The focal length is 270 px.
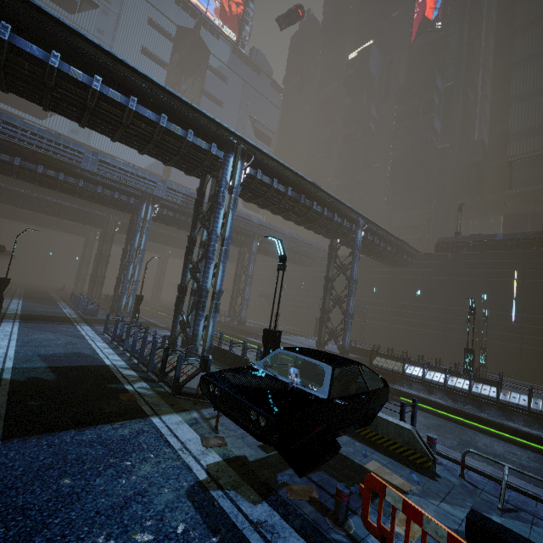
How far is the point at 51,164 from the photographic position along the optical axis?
21391 millimetres

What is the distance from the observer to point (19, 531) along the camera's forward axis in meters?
3.51

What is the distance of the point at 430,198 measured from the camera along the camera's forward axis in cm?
4681

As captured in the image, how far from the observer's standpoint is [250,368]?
241 inches

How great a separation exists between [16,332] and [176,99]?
46.1 ft

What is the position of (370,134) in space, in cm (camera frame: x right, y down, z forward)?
(2057, -2851, 5650)

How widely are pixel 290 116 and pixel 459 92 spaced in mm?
42153

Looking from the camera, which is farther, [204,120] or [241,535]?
[204,120]

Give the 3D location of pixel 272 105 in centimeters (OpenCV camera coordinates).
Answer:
(33, -4311, 7056)

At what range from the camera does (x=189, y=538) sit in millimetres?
3791

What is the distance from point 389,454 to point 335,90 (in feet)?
269

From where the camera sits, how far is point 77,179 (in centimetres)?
2303

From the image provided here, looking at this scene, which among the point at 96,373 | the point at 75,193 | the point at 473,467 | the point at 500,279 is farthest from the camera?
the point at 500,279

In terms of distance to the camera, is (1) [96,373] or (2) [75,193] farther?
(2) [75,193]

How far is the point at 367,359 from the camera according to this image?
75.6 feet

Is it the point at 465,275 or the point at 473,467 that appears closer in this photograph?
the point at 473,467

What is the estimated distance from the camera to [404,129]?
49531 mm

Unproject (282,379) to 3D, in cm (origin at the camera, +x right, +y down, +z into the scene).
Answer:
(23, 221, 555)

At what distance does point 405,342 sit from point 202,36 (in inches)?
2750

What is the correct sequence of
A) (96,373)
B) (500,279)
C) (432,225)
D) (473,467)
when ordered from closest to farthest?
(473,467), (96,373), (500,279), (432,225)

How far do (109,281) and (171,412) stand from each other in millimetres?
80564

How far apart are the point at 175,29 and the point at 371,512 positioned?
74.0 m

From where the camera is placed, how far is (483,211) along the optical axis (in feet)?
152
